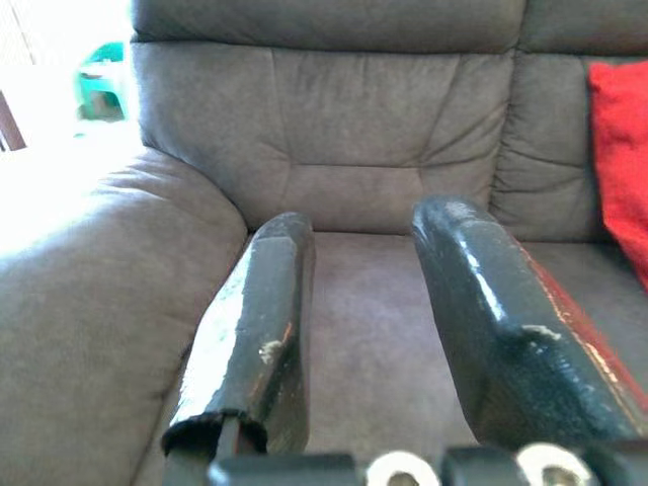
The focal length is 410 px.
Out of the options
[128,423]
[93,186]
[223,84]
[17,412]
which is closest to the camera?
[17,412]

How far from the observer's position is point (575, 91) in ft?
2.192

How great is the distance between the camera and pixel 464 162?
0.712 metres

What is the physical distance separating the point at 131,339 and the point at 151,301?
5.8 centimetres

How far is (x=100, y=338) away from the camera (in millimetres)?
400

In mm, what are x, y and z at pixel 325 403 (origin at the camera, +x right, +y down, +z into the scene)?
(2, 176, 431)

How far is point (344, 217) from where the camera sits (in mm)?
717

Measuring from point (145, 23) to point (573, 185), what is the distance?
0.786 m

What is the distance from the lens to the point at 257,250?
0.071m

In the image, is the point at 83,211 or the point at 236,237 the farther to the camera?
the point at 236,237

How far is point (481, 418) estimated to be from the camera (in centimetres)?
7.1

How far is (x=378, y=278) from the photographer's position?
59.8cm

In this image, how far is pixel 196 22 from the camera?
665 mm

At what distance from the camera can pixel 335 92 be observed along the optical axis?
0.679 metres

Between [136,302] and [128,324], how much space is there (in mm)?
31

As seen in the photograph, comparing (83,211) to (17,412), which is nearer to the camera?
(17,412)

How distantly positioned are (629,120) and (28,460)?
83.5 cm

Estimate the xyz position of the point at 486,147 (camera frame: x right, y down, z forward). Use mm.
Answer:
(286, -159, 709)

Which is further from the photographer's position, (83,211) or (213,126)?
(213,126)

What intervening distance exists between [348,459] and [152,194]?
62.5cm

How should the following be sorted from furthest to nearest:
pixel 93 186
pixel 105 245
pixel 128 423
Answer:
pixel 93 186 → pixel 105 245 → pixel 128 423

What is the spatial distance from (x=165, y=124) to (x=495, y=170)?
1.926 ft

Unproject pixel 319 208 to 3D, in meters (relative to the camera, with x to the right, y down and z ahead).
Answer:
(-0.007, -0.053, 0.715)
